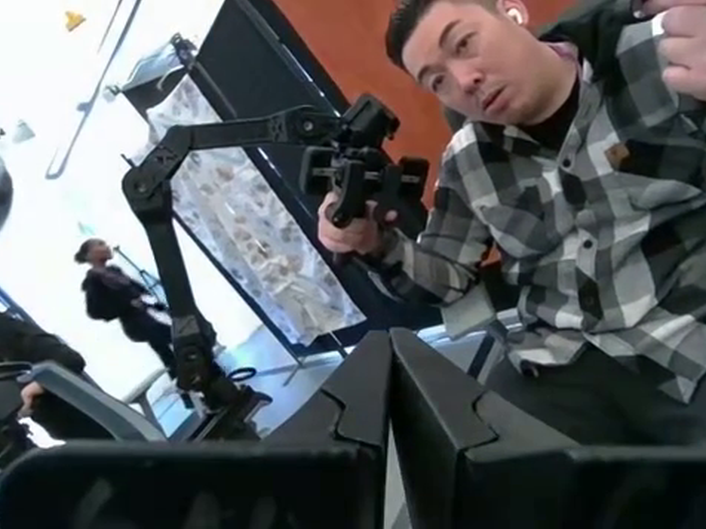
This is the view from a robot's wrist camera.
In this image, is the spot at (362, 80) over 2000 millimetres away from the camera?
nope

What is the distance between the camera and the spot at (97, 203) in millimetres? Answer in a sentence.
That's 3084 millimetres.

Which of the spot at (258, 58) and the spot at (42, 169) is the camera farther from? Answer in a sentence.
The more distant is the spot at (42, 169).

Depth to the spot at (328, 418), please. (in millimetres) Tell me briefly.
Roughly 65 millimetres.

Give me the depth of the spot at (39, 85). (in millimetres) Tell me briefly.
About 2912 millimetres.

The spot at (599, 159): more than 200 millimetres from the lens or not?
yep

